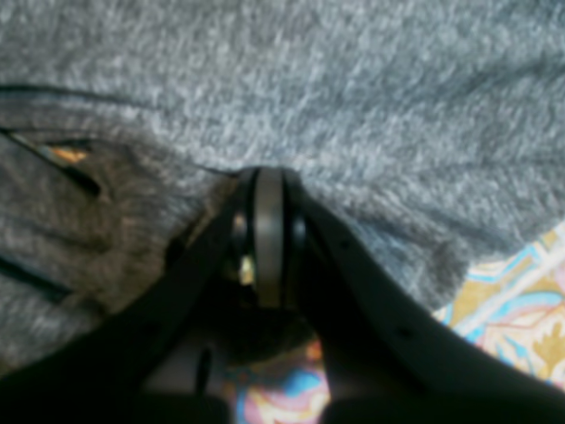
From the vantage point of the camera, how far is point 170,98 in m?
0.100

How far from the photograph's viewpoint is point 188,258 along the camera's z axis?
73mm

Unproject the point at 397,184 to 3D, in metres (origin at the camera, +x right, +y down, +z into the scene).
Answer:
(0.040, -0.010, 0.115)

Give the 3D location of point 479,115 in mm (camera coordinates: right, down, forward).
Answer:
(69, -34, 115)

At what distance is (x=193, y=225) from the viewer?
97 mm

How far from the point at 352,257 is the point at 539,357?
0.362 feet

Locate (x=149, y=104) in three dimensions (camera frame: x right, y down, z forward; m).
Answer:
(-0.041, -0.033, 0.099)

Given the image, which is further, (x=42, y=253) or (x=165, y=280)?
(x=42, y=253)

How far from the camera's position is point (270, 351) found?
0.350 ft

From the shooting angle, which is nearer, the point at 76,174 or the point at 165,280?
the point at 165,280

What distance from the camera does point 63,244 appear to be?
97 millimetres

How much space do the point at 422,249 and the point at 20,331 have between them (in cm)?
13.1

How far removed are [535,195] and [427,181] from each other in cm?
3.9

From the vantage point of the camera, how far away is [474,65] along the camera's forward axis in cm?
10.7

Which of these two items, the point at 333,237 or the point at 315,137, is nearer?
the point at 333,237

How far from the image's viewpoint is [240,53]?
9.8cm

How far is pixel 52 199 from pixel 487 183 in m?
0.144

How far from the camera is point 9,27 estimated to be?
9.9 cm

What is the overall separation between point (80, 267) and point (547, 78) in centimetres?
16.8

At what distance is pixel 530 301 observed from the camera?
0.124 meters

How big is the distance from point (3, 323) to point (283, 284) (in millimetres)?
85
